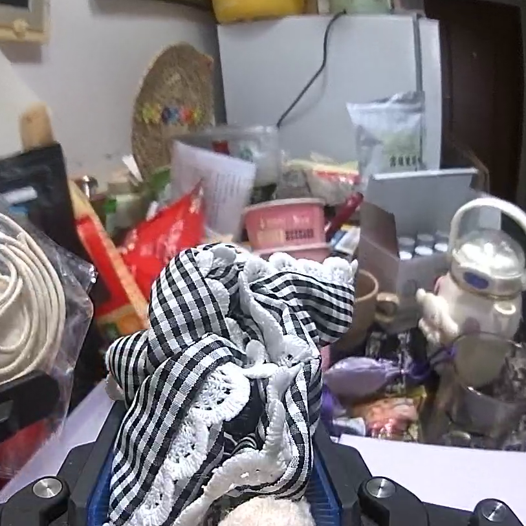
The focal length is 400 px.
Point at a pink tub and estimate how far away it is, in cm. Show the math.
Position in the image: (288, 226)
Edge pixels: (246, 229), (324, 224)
Size in the image = √((324 − 246)² + (229 − 224)²) = 78 px
Actual size ≈ 7.6 cm
Depth = focal length × actual size ÷ size in the image = 400 × 7.6 ÷ 78 = 39.0 cm
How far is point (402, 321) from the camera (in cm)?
45.6
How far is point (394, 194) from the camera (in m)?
0.44
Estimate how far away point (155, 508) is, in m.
0.08
